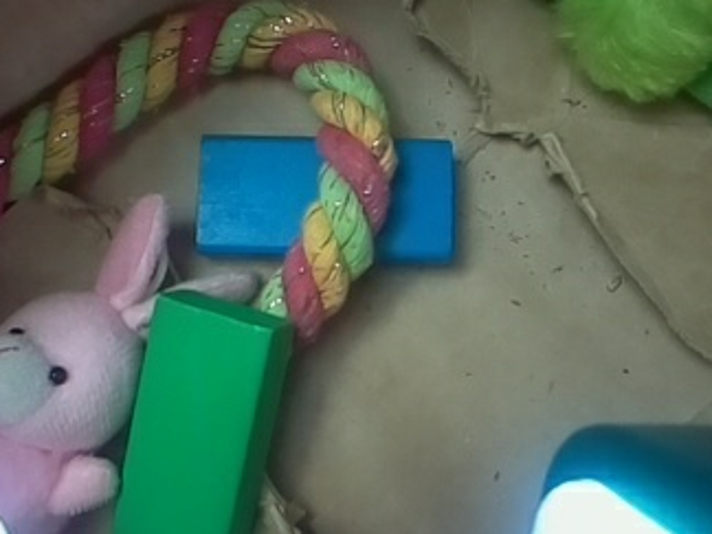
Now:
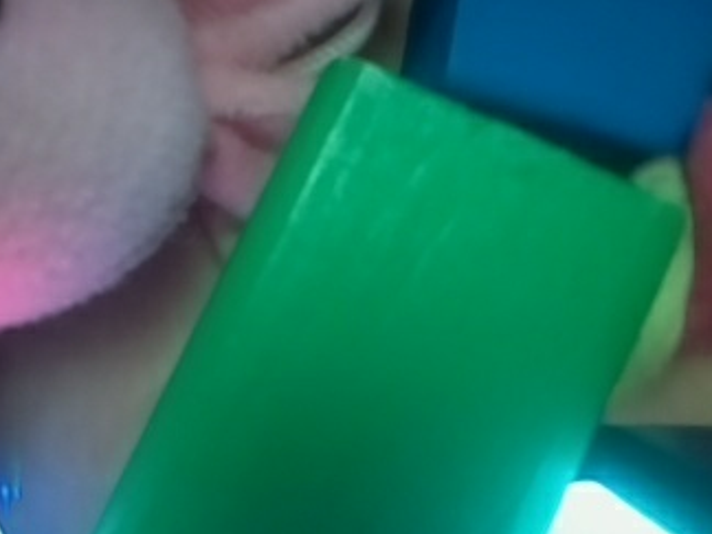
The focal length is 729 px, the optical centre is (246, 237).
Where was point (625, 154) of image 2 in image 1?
[277, 259]
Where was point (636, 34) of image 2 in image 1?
[273, 208]
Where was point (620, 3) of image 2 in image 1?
[266, 196]
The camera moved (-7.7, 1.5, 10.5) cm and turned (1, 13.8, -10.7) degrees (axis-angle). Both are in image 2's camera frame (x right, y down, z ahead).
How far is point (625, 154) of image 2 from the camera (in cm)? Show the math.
Match in image 1: (277, 259)
Lens distortion: too large to triangulate
Depth by eye: about 7.5 cm
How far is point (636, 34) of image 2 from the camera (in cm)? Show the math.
Match in image 1: (273, 208)
Lens distortion: too large to triangulate
Depth by eye: about 7.5 cm
